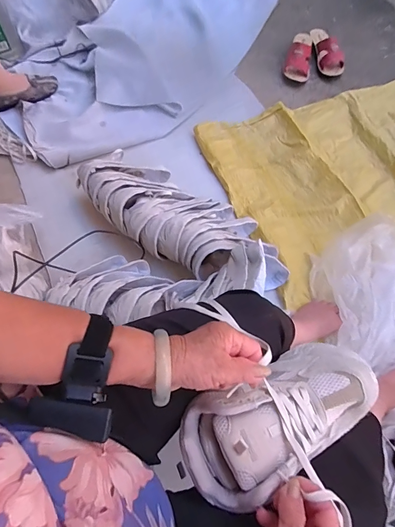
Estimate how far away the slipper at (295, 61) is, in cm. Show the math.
Edge pixels: (301, 33), (296, 82)
True size parallel to the image plane ≈ 16.8 cm
Size in the image = sqrt((301 - 296)^2 + (82 - 33)^2) = 49 px
Focal length ≈ 350 px
Depth = focal length * true size / size in the image = 350 * 16.8 / 49 = 120.0 cm
